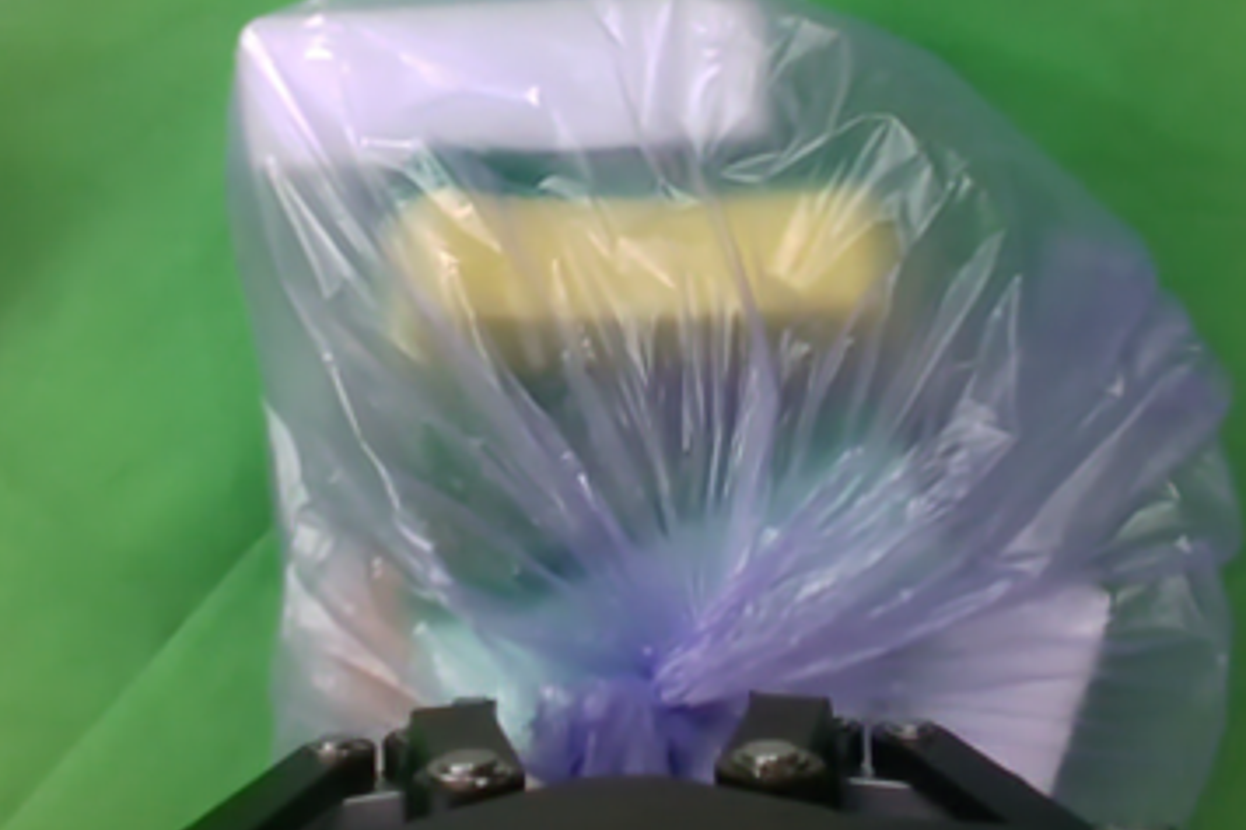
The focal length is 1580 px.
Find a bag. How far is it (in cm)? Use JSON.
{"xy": [750, 393], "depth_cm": 25.2}
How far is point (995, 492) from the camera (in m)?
0.259
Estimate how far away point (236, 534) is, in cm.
37.1
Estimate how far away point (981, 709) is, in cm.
27.6
